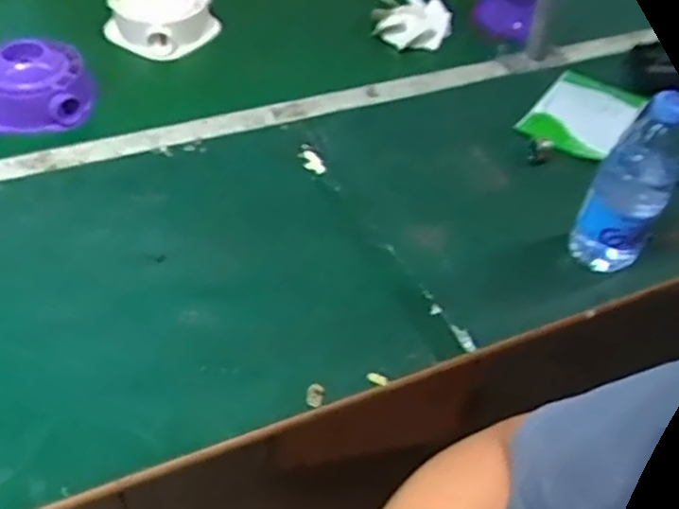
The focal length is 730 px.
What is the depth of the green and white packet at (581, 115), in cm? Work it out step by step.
Endpoints: (514, 128), (647, 100)
Real span ≈ 18.5 cm
Span in pixels = √((647 - 514)² + (128 - 100)²) = 136 px
Distance = focal length × real span / span in pixels = 730 × 18.5 / 136 = 99.3 cm
